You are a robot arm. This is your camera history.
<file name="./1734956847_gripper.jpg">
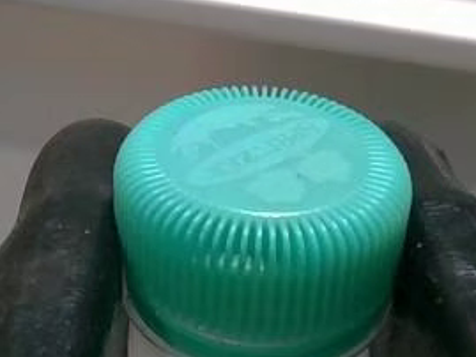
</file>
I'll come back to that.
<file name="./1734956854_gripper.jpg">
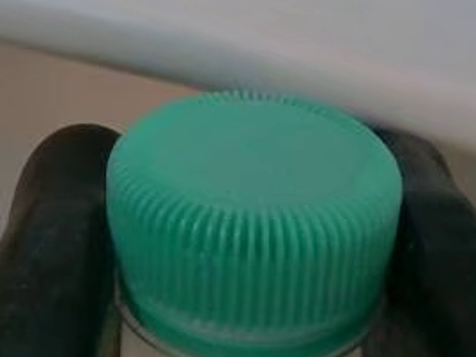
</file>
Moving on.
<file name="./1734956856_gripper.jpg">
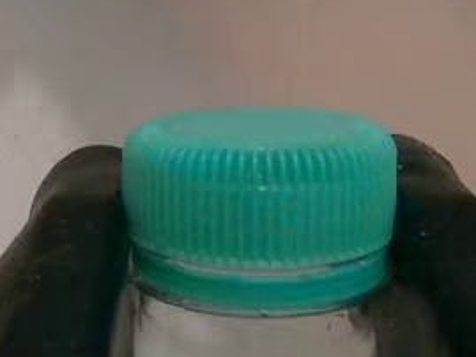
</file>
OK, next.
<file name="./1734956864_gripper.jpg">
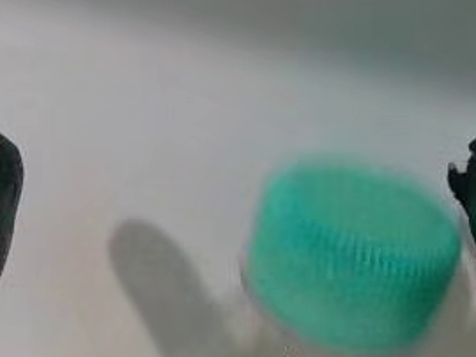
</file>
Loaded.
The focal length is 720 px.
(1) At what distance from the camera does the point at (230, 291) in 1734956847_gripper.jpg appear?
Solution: 2.6 in
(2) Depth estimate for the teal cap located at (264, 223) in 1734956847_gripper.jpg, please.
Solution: 2.6 in
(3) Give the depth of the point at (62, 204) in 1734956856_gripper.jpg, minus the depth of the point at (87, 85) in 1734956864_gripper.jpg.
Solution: -3.4 in
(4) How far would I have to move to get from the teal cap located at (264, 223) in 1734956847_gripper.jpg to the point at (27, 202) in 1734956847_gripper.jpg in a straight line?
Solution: 1.0 in
